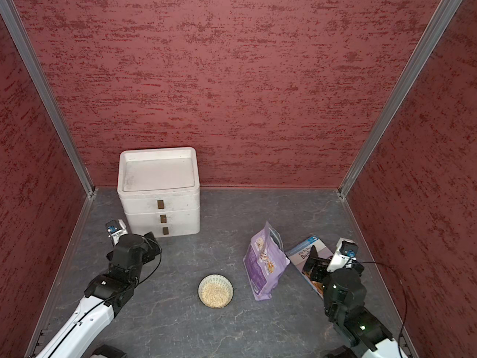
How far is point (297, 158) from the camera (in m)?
1.136
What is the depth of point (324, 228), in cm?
109.5
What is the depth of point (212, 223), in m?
1.089
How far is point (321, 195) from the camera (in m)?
1.217
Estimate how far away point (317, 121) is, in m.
1.000
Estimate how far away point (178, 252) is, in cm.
102.8
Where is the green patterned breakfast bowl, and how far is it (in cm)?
(215, 290), 86.7 cm
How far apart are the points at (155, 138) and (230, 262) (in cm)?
56.6
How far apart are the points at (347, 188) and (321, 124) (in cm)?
38.6
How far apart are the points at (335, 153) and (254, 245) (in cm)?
57.4
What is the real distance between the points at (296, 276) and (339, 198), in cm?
48.9
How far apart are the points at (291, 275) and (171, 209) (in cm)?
49.6
